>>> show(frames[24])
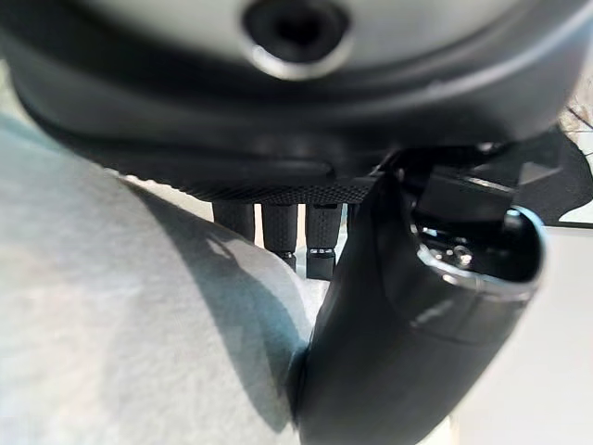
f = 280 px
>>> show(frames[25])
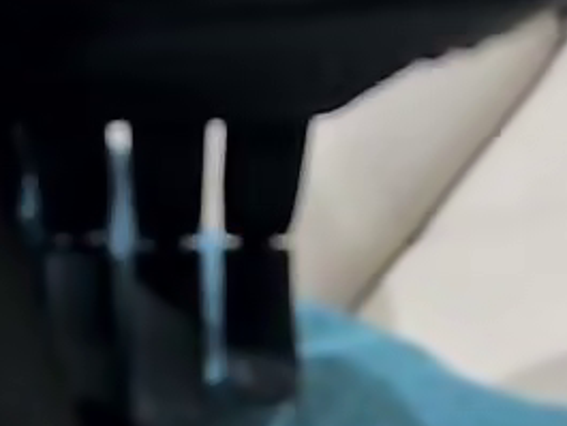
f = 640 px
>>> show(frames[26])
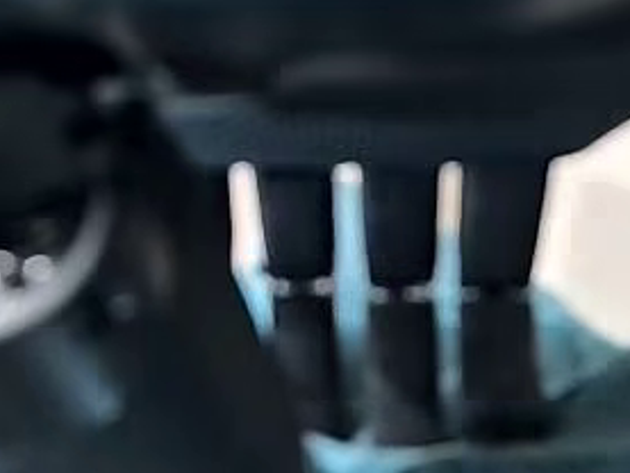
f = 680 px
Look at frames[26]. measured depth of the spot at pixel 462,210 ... 0.112 meters
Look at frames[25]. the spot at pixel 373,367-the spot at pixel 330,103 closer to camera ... the spot at pixel 330,103
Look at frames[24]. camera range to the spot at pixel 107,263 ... 0.053 meters
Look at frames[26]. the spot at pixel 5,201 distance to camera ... 0.067 meters
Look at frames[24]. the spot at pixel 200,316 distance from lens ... 0.066 meters
